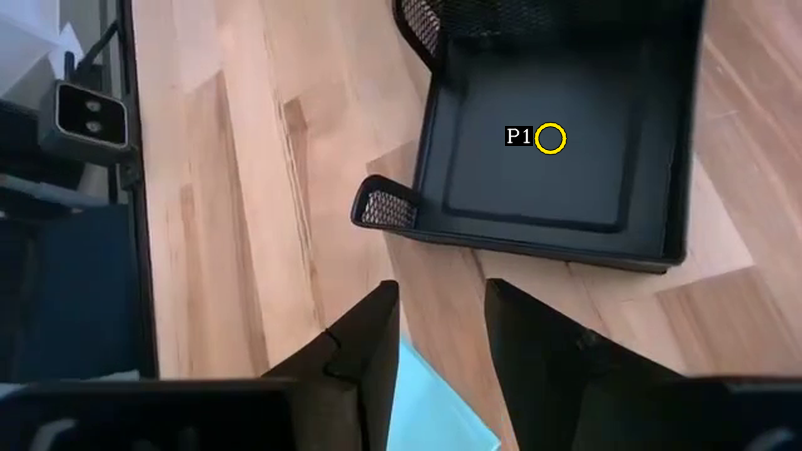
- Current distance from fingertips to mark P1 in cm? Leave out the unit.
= 9.7
